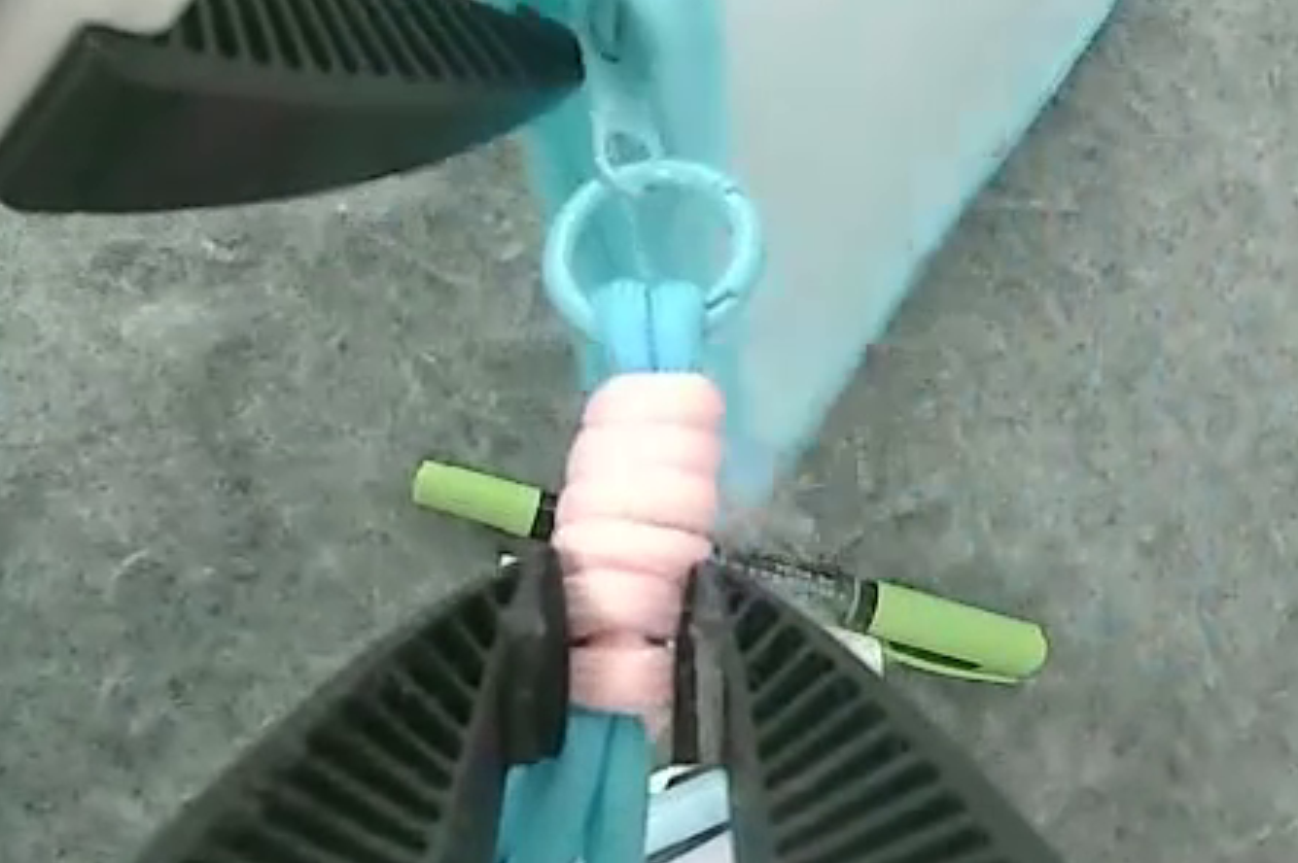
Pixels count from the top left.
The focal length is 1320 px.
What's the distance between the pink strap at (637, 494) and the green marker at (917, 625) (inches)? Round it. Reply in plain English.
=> The actual distance between the pink strap at (637, 494) and the green marker at (917, 625) is close to 6 in.
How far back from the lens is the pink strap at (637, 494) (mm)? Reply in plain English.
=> The pink strap at (637, 494) sits 138 mm from the camera.
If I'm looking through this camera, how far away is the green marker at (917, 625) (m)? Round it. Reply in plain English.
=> The z-distance from the camera to the green marker at (917, 625) is 0.29 m.
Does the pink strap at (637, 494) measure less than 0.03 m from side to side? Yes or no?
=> yes
